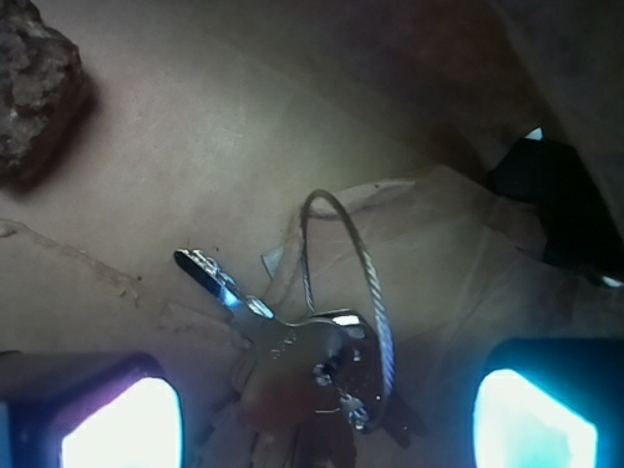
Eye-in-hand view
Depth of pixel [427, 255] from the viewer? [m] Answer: 0.112 m
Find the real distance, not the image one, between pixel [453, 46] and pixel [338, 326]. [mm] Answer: 75 mm
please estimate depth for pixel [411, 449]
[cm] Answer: 11.7 cm
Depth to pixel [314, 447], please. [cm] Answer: 10.7 cm
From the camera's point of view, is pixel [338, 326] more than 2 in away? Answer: yes
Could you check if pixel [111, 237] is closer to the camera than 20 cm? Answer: yes
